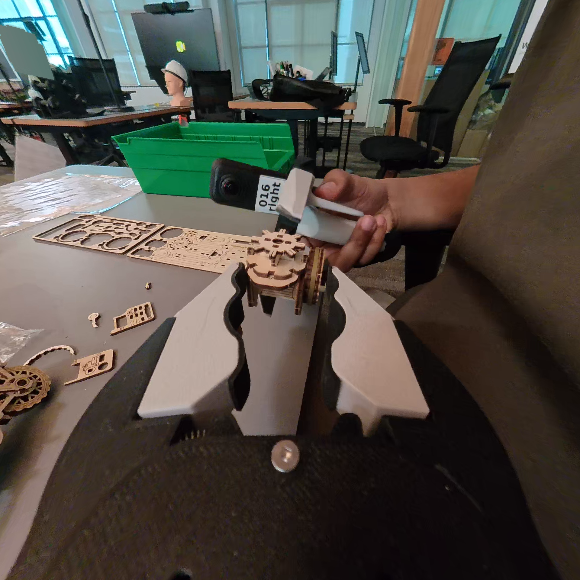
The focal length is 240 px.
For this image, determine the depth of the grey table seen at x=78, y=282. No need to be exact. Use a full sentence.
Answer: The grey table seen at x=78, y=282 appears at a camera distance of 28 centimetres.
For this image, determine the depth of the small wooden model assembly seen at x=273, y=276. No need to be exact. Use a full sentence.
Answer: The small wooden model assembly seen at x=273, y=276 appears at a camera distance of 12 centimetres.
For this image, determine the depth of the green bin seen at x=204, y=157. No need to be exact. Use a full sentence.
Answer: The green bin seen at x=204, y=157 appears at a camera distance of 42 centimetres.
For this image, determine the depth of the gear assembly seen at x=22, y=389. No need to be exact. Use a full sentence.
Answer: The gear assembly seen at x=22, y=389 appears at a camera distance of 16 centimetres.
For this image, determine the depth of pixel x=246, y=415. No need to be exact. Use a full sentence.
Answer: Pixel x=246, y=415 appears at a camera distance of 17 centimetres.
